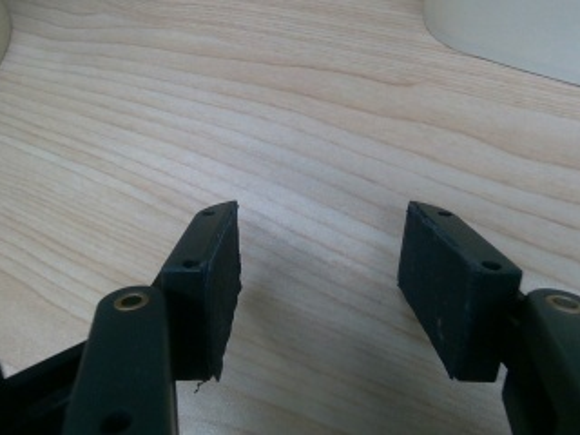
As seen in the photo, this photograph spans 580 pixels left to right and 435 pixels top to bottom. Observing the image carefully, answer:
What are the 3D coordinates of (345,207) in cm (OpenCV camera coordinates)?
(1.7, -0.3, 12.3)

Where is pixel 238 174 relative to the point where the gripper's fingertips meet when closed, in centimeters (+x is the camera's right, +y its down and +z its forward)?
(-2.4, -2.1, 2.2)

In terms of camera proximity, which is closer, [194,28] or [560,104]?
[560,104]

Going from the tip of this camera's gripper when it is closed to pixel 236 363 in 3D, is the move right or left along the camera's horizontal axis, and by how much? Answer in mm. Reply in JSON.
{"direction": "left", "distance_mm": 21}

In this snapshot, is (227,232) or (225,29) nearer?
(227,232)

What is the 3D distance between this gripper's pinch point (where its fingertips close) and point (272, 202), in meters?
0.022

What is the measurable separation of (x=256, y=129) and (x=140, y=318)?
95 millimetres

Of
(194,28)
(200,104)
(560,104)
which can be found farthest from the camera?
(194,28)

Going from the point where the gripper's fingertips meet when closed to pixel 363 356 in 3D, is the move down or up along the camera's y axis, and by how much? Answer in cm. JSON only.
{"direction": "down", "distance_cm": 2.9}

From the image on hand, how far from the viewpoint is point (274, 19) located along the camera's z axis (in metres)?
0.171

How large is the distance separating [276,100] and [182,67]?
0.154 feet

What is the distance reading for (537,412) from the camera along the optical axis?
2.40 inches

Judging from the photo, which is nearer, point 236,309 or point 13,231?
point 236,309

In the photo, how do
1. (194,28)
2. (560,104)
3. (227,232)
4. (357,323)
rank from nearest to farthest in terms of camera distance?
(227,232), (357,323), (560,104), (194,28)

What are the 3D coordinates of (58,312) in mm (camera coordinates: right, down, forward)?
(-71, 29, 119)

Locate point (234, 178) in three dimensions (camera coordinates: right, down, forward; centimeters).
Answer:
(-1.9, -1.3, 13.4)

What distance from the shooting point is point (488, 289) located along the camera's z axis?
0.067 meters

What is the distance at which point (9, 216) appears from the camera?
5.48 inches

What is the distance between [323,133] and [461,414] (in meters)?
0.092

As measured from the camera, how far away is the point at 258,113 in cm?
14.6

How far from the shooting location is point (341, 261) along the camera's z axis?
11.5 cm

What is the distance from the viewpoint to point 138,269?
4.83 inches

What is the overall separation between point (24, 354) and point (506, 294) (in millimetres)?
128

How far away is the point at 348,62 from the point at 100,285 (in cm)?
11.9

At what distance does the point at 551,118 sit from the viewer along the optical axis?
0.128 metres

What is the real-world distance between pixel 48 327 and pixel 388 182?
114 mm

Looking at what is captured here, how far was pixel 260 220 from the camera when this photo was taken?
0.125 m
